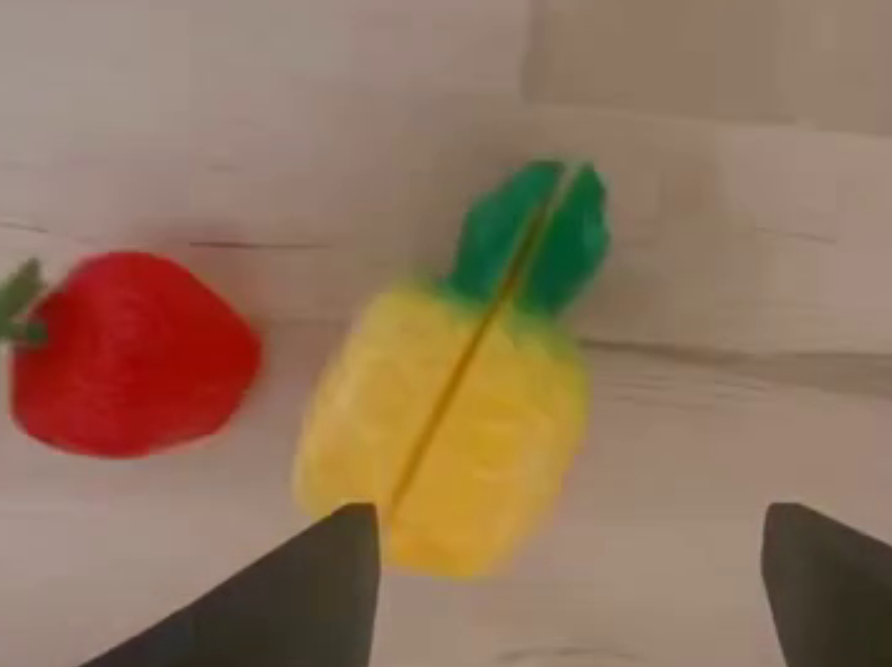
### Would the gripper still be short of the red strawberry at (135,344) after advancing 5 centimeters in the direction it points? Return a boolean.
false

### How far from the camera would you say the yellow toy pineapple is? Answer in a sentence.
The camera is 13.4 centimeters from the yellow toy pineapple.

### Identify whether the red strawberry at (135,344) is left or right of the gripper in the image. Tell me briefly.
Left, I think.

